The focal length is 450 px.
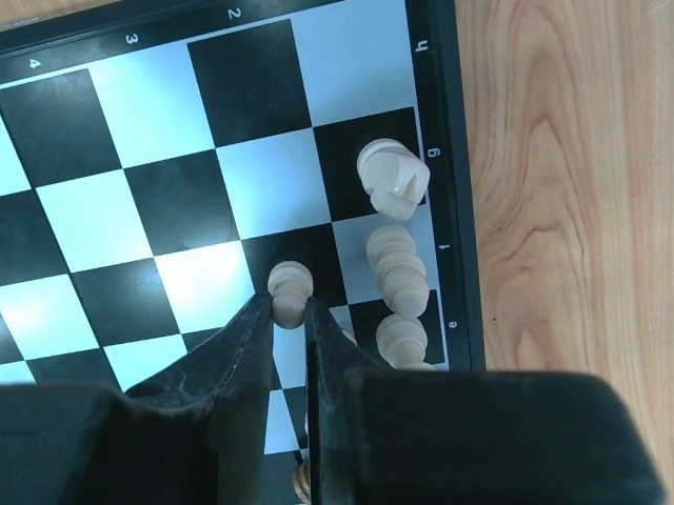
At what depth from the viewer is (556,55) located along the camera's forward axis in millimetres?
152

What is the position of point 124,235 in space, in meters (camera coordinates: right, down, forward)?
(-0.073, -0.006, 0.151)

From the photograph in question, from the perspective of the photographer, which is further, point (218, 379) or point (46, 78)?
point (46, 78)

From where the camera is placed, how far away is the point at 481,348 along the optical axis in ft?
0.570

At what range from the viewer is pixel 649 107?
0.159 meters

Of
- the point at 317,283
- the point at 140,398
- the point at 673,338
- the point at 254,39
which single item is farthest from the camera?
the point at 673,338

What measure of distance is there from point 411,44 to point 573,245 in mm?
100

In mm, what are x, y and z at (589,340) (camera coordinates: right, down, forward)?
(104, 36, 193)

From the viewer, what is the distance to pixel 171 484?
2.00 inches

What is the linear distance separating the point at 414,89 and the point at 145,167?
8.8 cm

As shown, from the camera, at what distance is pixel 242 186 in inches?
5.76

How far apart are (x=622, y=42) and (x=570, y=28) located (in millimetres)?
18

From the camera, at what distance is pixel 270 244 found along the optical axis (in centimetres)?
15.4

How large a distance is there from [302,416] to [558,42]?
6.38 inches

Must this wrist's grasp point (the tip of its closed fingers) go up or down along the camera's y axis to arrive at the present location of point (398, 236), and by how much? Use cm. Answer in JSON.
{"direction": "up", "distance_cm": 2.2}

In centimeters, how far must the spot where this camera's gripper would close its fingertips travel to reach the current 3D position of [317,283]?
1.6

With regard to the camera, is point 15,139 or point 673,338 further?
point 673,338

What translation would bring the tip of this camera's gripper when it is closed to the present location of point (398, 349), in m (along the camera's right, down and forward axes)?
(0.036, 0.015, 0.004)

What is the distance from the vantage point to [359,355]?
0.305 feet

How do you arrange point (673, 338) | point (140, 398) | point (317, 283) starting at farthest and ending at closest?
point (673, 338) → point (317, 283) → point (140, 398)

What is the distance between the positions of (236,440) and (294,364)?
3.89 inches

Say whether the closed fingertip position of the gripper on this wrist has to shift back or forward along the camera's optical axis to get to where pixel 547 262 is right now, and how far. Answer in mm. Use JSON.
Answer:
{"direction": "forward", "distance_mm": 31}

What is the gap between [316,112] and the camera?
139 millimetres

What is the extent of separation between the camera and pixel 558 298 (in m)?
0.185

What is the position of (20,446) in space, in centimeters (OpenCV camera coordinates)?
(-2.2, 1.3, 2.9)

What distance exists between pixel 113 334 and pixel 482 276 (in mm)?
144

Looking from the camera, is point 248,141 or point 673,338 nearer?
point 248,141
